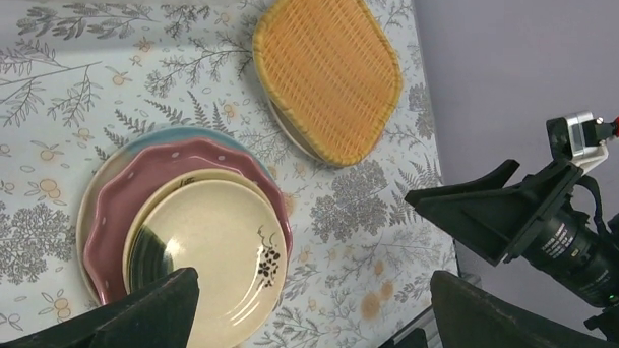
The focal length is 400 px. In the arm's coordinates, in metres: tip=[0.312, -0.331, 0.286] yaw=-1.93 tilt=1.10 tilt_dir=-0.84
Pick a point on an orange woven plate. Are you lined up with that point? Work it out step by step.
Orange woven plate: pixel (326, 59)
Spot straight below the gripper: (134, 260)
Offset right in the image ≈ 0.225 m
Offset up in the image ≈ 0.236 m
Image right, in the arm's axes = (cos(yaw), sin(yaw)) = (cos(-1.93), sin(-1.93)) = (-0.352, -0.936)
Image up, in the arm's axes = (-sin(yaw), cos(yaw)) = (0.936, -0.352)
Move = offset right · image right + offset up · image up = 0.225 · (-0.352, -0.936) + 0.236 · (0.936, -0.352) = (0.142, -0.294) m
Target = tip + move = (0.312, -0.331) + (0.142, -0.294) = (0.454, -0.625) m
Distance to move = √(0.142² + (-0.294)²) = 0.326 m
Lined up (within 0.02 m)? 0.326 ≥ 0.02, so no
